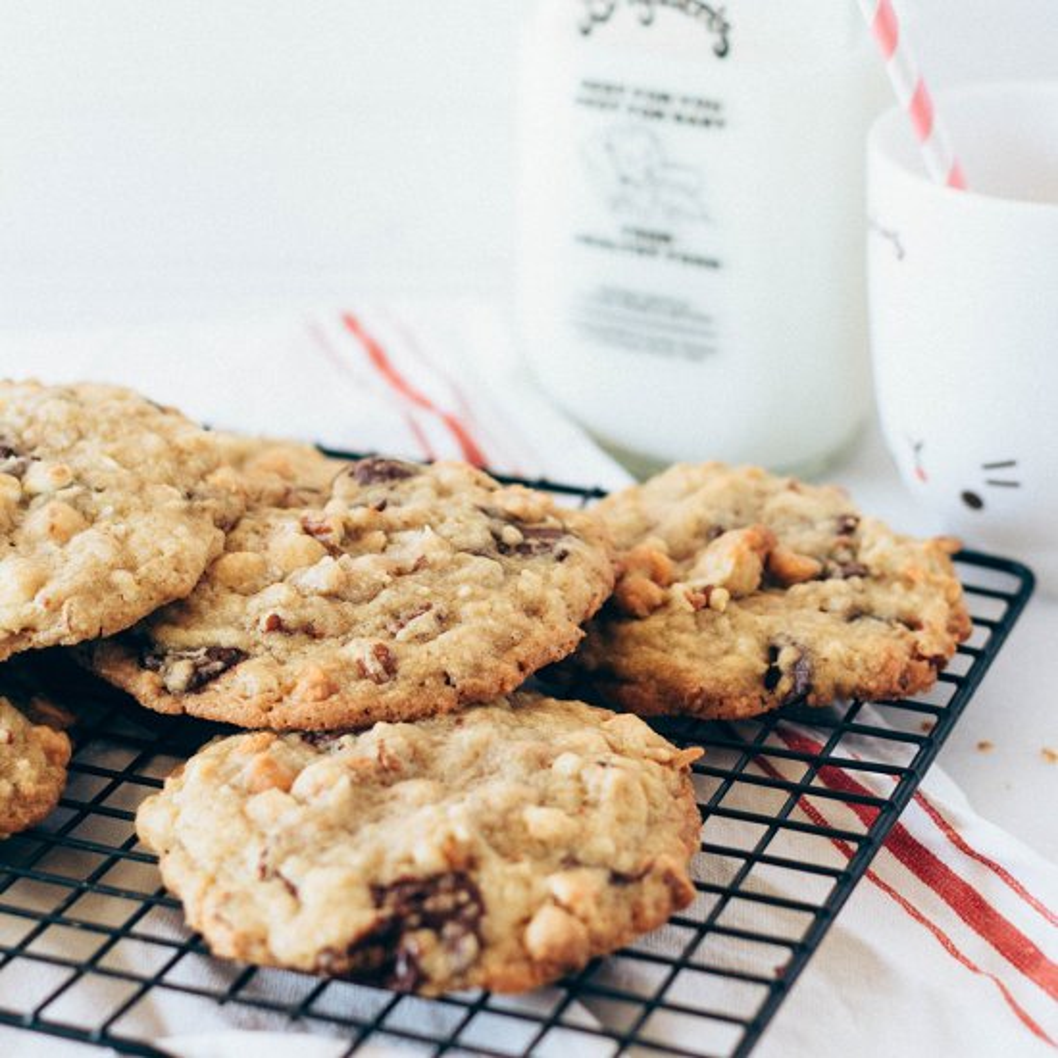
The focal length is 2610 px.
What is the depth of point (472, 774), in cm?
44.0
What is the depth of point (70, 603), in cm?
45.6
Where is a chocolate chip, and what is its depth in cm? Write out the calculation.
Location: (406, 928)
Opposite edges: (322, 972), (479, 895)
Size in pixels = √((479 - 322)² + (972 - 895)²) = 175 px
Real size ≈ 2.7 cm
Depth = focal length × real size / size in pixels = 2610 × 2.7 / 175 = 40.3 cm
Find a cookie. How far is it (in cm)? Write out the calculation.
Location: (433, 843)
Opposite edges: (160, 858), (695, 831)
Size in pixels = √((695 - 160)² + (858 - 831)²) = 536 px
Real size ≈ 8.7 cm
Depth = focal length × real size / size in pixels = 2610 × 8.7 / 536 = 42.4 cm
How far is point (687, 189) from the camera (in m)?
0.606
